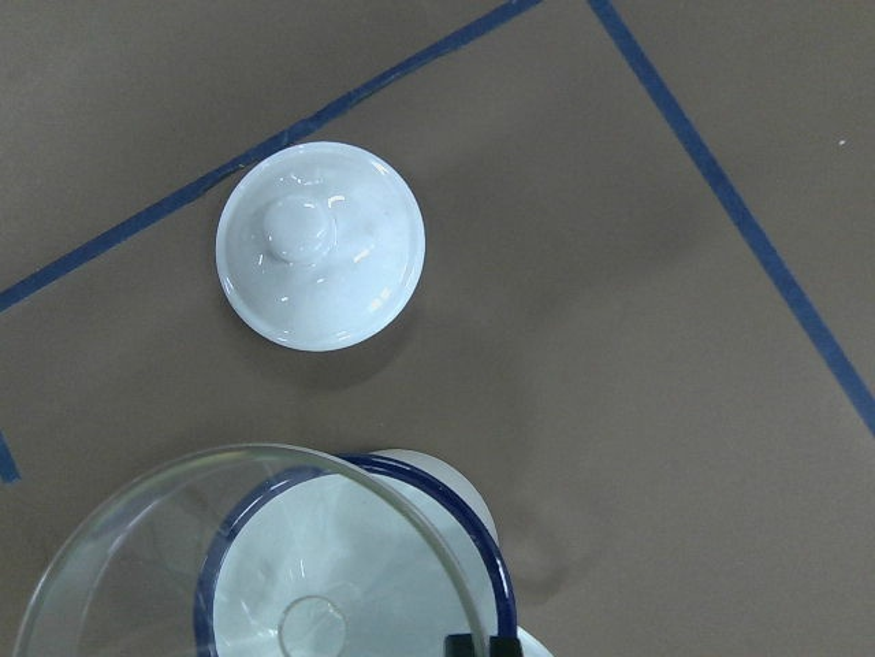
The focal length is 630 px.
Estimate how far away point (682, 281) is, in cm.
29.8
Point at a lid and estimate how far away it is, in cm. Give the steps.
Position in the image: (320, 238)
Opposite edges: (216, 247), (424, 247)
Size in the image = 424 - 216 = 208 px
Real size: about 10.5 cm
Depth = focal length * real size / size in the image = 630 * 10.5 / 208 = 31.8 cm
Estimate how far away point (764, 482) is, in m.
0.287
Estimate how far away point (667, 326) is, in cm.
29.7
